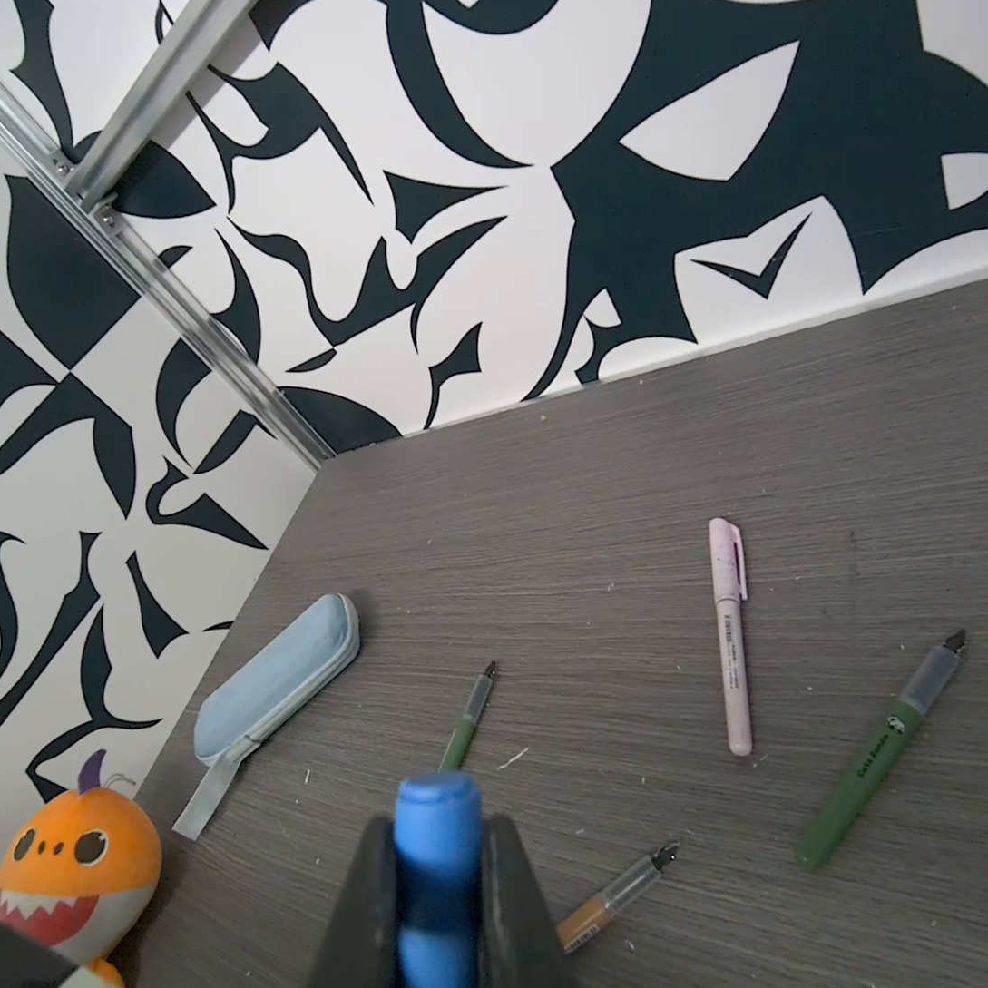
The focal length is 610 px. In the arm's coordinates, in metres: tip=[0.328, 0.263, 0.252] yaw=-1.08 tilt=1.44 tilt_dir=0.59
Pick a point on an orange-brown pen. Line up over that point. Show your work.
Orange-brown pen: pixel (619, 894)
Going straight down, the gripper lands at: (449, 844)
Error right in the image ≈ -0.064 m, ignoring height (the point only appears right of the landing spot because of the viewpoint)
Error up in the image ≈ 0.085 m, ignoring height (the point only appears below the landing spot because of the viewpoint)
Image right, in the arm's axes = (cos(yaw), sin(yaw)) = (cos(-1.08), sin(-1.08)) = (0.471, -0.882)
Image up, in the arm's axes = (-sin(yaw), cos(yaw)) = (0.882, 0.471)
Move = error right × image right + error up × image up = -0.064 × (0.471, -0.882) + 0.085 × (0.882, 0.471) = (0.045, 0.096) m
New position = tip + move = (0.328, 0.263) + (0.045, 0.096) = (0.373, 0.359) m
Distance to move = √(0.045² + 0.096²) = 0.106 m
Already lined up (within 0.02 m)? 0.106 ≥ 0.02, so no
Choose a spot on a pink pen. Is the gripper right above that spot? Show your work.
Pink pen: pixel (722, 534)
Going straight down, the gripper lands at: (449, 844)
Error right in the image ≈ 0.051 m
Error up in the image ≈ 0.246 m
Image right, in the arm's axes = (cos(yaw), sin(yaw)) = (cos(-1.08), sin(-1.08)) = (0.471, -0.882)
Image up, in the arm's axes = (-sin(yaw), cos(yaw)) = (0.882, 0.471)
Move = error right × image right + error up × image up = 0.051 × (0.471, -0.882) + 0.246 × (0.882, 0.471) = (0.241, 0.071) m
New position = tip + move = (0.328, 0.263) + (0.241, 0.071) = (0.569, 0.334) m
Distance to move = √(0.241² + 0.071²) = 0.251 m
Lined up (within 0.02 m)? 0.251 ≥ 0.02, so no
